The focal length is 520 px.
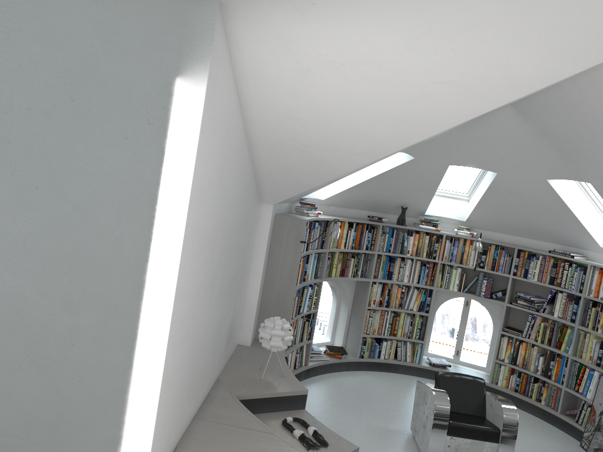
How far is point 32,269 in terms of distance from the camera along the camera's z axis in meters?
2.73

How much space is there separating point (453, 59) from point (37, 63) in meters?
2.13

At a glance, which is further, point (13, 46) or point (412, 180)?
point (412, 180)

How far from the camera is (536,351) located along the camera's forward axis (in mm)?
6663

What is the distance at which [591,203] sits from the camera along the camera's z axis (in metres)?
6.19

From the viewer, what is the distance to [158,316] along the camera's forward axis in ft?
8.86

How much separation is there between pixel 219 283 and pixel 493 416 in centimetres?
321

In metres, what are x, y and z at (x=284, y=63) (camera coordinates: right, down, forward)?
(-0.10, -0.84, 2.98)

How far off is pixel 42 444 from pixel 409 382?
17.1ft

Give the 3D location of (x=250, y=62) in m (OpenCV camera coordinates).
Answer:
(-0.30, -0.86, 3.03)

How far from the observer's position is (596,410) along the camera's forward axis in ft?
19.1

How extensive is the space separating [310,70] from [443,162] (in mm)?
3602

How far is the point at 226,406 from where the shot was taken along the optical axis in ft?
13.0

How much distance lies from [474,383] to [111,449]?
395cm

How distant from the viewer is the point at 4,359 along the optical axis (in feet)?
9.09

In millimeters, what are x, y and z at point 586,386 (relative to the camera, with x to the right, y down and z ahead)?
(3319, 2056, 6072)

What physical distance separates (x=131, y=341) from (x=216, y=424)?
4.24 feet

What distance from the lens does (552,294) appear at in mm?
6579

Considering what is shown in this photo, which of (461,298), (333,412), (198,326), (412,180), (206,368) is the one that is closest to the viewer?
(198,326)

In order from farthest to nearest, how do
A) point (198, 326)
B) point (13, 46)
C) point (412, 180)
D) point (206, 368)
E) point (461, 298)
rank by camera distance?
point (461, 298) > point (412, 180) > point (206, 368) > point (198, 326) > point (13, 46)

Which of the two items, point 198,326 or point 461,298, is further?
point 461,298

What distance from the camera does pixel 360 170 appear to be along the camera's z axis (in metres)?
6.31
